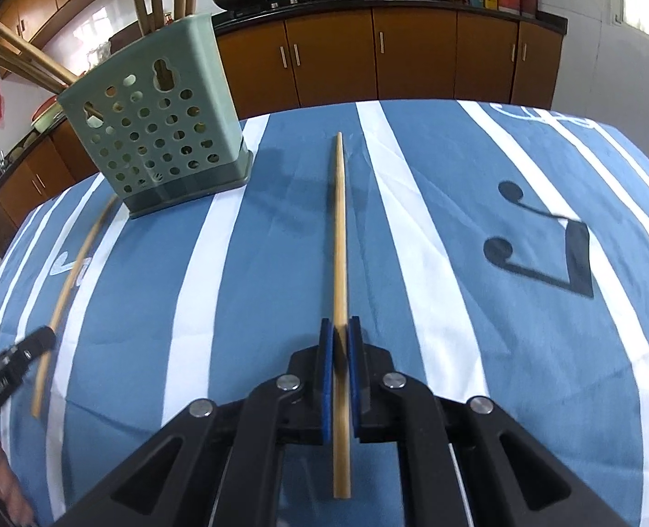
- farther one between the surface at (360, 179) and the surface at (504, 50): the surface at (504, 50)
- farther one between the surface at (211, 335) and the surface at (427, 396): the surface at (211, 335)
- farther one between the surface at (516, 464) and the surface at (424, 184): the surface at (424, 184)
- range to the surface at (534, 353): 0.106m
